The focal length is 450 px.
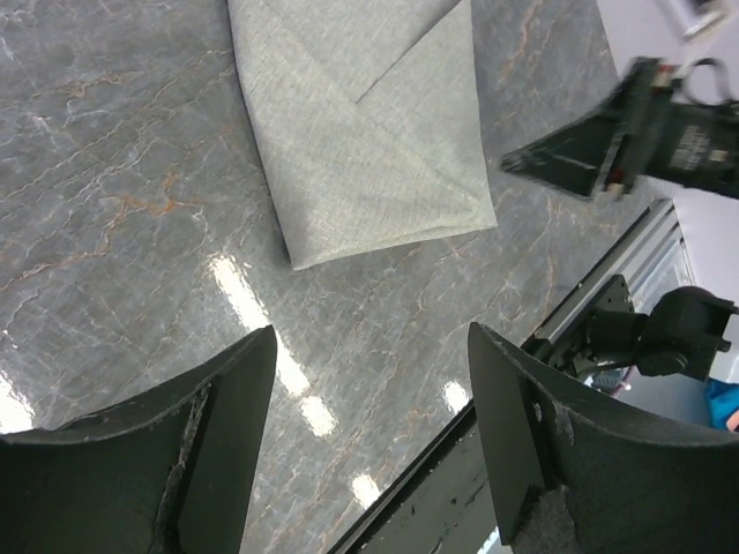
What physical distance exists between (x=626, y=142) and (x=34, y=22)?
1.252 ft

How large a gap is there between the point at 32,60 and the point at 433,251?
1.066 ft

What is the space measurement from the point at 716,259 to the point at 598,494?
33.26 inches

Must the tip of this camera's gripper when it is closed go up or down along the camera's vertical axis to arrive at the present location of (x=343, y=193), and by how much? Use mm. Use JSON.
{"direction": "up", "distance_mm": 83}

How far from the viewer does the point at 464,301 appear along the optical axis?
45.9 centimetres

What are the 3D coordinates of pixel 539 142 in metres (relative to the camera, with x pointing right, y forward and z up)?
(0.128, 0.353, 0.107)

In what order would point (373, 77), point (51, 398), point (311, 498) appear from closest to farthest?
point (51, 398) → point (311, 498) → point (373, 77)

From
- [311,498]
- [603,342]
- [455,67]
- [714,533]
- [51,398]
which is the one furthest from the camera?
[603,342]

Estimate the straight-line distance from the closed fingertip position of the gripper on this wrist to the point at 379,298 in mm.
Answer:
250

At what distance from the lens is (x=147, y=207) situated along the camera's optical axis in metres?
0.29

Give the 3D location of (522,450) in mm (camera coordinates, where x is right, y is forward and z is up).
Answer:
(30, 93, -35)

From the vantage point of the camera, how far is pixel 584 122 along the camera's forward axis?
331mm

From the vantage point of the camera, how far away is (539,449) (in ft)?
0.27

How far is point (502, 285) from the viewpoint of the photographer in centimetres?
49.2

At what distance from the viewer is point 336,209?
0.33 metres

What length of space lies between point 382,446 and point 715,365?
0.34 m

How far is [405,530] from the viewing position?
0.41 m

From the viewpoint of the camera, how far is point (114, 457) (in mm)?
58

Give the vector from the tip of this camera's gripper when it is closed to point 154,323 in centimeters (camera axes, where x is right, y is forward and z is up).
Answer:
(-14.5, 14.8, -1.1)

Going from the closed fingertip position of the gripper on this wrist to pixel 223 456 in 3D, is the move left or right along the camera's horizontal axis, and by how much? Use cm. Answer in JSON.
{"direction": "left", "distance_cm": 3.1}

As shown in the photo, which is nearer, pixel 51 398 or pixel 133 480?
pixel 133 480

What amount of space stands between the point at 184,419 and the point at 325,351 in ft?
0.96

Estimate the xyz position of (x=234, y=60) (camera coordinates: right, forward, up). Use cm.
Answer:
(-10.3, 32.8, 16.0)

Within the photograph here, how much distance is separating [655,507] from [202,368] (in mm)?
90

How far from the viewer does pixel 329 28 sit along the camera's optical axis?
0.37 meters

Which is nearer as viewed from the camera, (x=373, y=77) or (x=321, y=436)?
(x=321, y=436)

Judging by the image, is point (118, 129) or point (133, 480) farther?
point (118, 129)
